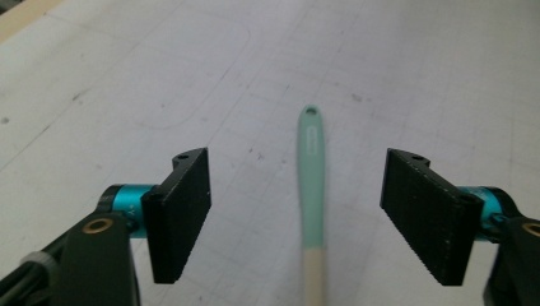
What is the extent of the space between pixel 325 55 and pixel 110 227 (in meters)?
0.230

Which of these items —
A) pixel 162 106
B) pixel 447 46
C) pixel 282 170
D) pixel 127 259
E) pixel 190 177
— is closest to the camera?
pixel 127 259

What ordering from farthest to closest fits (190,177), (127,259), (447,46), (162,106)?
(447,46)
(162,106)
(190,177)
(127,259)

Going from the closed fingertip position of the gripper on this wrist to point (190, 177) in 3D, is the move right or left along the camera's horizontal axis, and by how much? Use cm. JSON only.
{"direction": "left", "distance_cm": 3.4}

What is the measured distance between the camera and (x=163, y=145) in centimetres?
20.4

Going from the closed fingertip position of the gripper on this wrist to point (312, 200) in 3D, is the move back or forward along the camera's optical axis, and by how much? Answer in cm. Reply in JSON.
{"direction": "forward", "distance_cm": 6.3}

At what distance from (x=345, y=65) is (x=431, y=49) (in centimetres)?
8.3

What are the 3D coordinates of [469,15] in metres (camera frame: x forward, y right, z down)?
(0.273, 0.198, -0.137)

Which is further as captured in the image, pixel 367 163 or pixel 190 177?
pixel 367 163

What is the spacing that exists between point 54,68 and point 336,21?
27.3 centimetres

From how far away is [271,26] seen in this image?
27.6cm

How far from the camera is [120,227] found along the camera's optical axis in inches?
2.52

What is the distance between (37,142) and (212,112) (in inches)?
5.30

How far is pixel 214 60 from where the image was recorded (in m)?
0.251

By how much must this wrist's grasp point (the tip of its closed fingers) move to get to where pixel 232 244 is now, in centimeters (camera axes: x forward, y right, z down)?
(5.2, -3.2, 4.7)

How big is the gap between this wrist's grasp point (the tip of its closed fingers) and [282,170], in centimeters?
7.7

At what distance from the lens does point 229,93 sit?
0.752 ft

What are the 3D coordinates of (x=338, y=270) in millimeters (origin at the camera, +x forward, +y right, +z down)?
(156, 38, 66)

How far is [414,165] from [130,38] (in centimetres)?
28.7

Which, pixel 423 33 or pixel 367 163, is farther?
pixel 423 33

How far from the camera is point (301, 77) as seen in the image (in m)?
0.236

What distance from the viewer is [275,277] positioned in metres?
0.155

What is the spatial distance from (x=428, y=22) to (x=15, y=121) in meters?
0.379

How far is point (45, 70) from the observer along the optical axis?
0.253 m

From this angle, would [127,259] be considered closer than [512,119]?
Yes

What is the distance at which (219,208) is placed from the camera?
0.177m

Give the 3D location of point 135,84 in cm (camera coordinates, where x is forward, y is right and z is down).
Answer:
(23.9, -11.7, -5.9)
